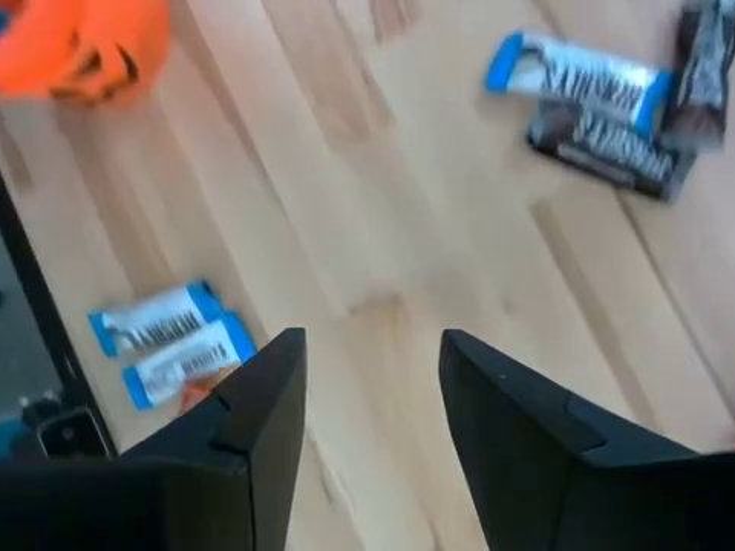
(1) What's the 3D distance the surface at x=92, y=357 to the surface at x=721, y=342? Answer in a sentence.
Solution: The estimated distance from the surface at x=721, y=342 to the surface at x=92, y=357 is 0.390 meters.
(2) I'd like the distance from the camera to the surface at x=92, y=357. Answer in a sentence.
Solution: The camera sees the surface at x=92, y=357 at a depth of 0.342 meters.
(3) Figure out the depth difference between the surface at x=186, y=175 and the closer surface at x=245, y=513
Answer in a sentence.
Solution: Seen from the camera, the surface at x=186, y=175 lies further off than the surface at x=245, y=513 by about 0.269 meters.
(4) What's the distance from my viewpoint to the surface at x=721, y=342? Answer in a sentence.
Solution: The distance from the camera to the surface at x=721, y=342 comes out to 0.274 meters.
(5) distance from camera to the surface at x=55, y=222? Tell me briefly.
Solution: The depth of the surface at x=55, y=222 is 0.346 meters.
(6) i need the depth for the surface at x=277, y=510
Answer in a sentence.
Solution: The range from the camera to the surface at x=277, y=510 is 0.077 meters.
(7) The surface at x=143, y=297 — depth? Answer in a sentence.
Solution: The camera is separated from the surface at x=143, y=297 by 0.335 meters.
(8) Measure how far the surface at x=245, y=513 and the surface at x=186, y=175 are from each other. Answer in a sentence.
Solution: The surface at x=245, y=513 and the surface at x=186, y=175 sit about 0.305 meters from each other.
